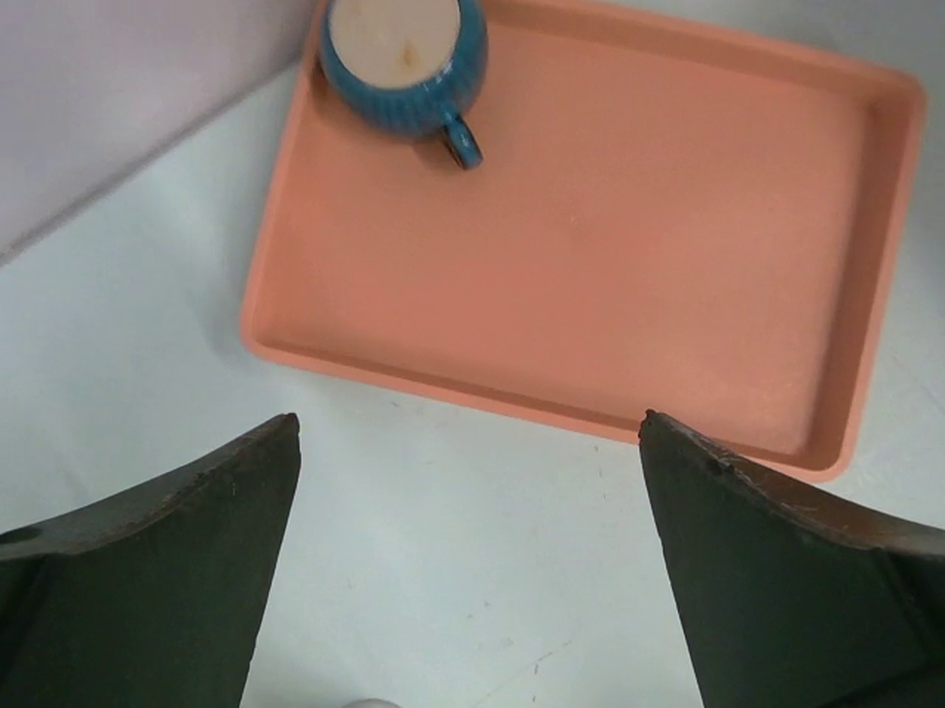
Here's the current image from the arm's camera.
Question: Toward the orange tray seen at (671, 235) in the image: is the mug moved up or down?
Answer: Down

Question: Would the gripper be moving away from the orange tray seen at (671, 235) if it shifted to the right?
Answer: No

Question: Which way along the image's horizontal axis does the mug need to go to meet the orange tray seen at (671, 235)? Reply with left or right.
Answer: Right

